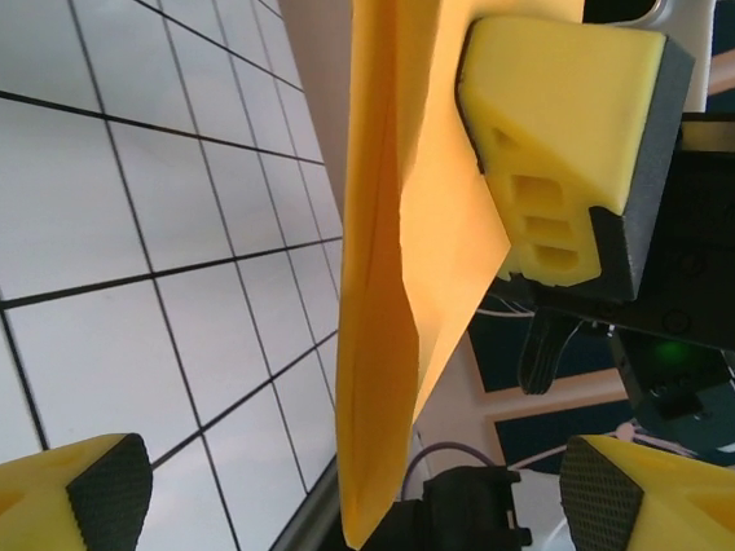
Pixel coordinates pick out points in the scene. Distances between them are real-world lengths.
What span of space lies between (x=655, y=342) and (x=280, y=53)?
551mm

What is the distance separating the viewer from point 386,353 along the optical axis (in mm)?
87

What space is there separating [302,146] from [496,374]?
0.414 m

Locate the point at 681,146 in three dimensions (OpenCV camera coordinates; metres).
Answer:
(0.087, -0.036, 0.144)

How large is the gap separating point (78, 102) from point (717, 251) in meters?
0.309

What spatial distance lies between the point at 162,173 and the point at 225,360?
0.135 m

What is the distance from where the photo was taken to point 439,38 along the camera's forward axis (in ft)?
0.230

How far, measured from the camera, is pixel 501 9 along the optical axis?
0.092 metres

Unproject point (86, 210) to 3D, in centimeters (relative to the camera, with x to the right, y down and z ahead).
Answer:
(-15.2, -3.5, 26.9)

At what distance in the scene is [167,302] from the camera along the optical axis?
1.025 ft

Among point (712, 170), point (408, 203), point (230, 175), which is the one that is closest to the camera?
point (408, 203)

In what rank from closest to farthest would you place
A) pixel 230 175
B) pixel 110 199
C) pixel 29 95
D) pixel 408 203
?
pixel 408 203 < pixel 29 95 < pixel 110 199 < pixel 230 175

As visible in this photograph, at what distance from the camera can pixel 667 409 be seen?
0.227 m

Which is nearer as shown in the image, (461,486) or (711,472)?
(711,472)

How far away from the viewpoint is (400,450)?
0.093 metres

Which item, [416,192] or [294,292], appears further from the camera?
[294,292]

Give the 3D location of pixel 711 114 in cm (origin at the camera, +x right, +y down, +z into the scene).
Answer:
(9.6, -4.5, 14.5)

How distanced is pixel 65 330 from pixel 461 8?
0.235 metres

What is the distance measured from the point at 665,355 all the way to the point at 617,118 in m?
0.173

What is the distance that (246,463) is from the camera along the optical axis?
34.5cm

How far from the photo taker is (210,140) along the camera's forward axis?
0.412 m

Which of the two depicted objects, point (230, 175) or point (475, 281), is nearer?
point (475, 281)

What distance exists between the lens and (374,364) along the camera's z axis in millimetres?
87
